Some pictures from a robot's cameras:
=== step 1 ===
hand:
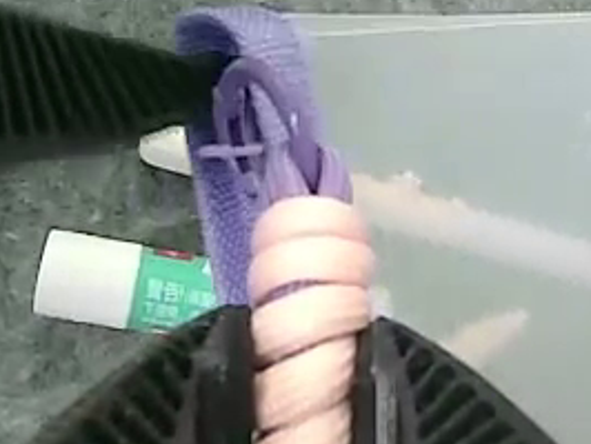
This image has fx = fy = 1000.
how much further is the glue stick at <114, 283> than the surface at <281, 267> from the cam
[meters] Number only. 0.087
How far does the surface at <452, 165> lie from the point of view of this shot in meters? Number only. 0.263
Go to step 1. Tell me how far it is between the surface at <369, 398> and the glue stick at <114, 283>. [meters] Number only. 0.110
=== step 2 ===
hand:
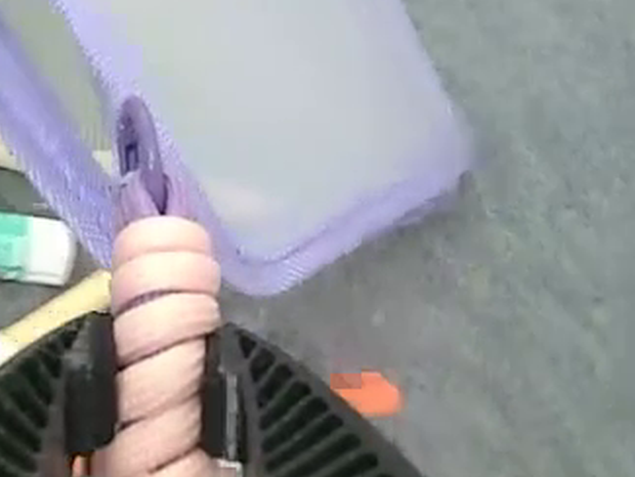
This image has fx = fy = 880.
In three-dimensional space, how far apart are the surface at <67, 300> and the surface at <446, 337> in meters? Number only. 0.146
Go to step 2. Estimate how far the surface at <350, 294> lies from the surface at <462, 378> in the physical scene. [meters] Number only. 0.054
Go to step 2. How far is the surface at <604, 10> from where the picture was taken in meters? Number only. 0.448
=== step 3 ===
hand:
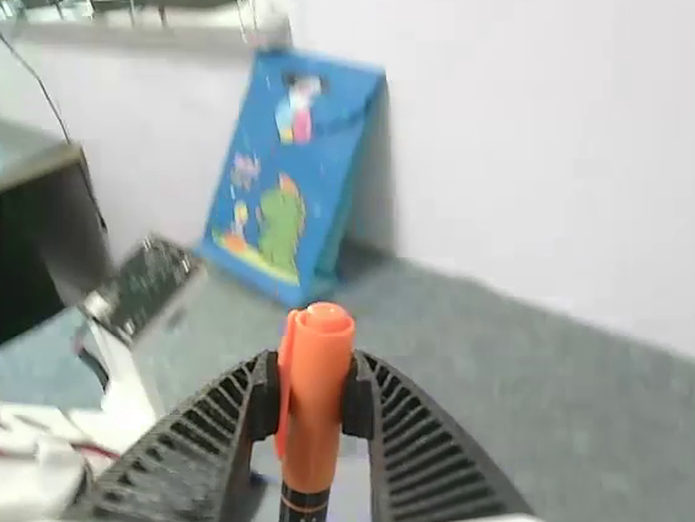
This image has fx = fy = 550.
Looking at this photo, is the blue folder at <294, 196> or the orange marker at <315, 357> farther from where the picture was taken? blue folder
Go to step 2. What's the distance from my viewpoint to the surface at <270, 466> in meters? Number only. 0.103
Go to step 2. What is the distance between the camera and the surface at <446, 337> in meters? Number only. 0.341
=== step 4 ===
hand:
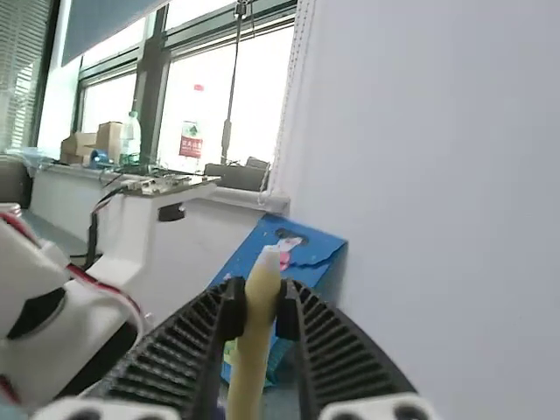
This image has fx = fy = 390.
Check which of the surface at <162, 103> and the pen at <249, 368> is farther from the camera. surface at <162, 103>
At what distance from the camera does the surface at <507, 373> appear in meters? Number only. 0.430
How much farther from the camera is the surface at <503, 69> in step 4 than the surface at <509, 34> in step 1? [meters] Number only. 0.197
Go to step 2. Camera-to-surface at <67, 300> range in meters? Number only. 0.268
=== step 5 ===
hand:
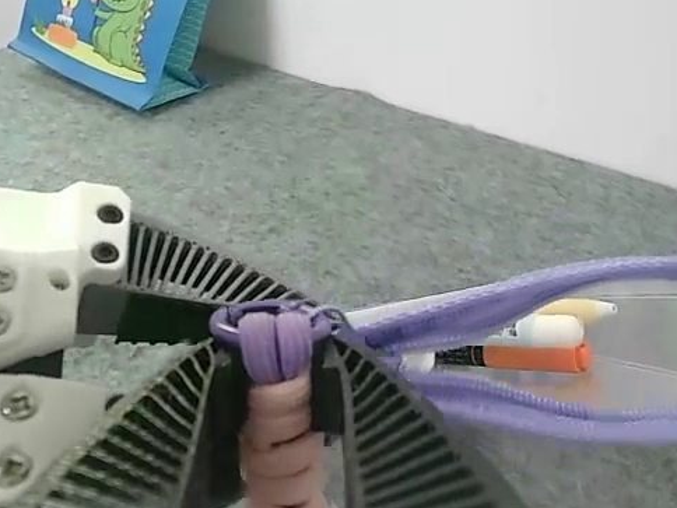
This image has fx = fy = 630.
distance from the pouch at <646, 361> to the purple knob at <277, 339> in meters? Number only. 0.288
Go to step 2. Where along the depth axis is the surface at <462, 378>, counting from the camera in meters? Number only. 0.339
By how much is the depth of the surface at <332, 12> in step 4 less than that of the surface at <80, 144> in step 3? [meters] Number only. 0.597
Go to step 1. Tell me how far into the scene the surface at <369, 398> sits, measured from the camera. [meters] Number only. 0.128
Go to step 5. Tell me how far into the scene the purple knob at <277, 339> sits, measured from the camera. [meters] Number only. 0.118
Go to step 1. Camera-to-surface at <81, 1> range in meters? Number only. 0.253
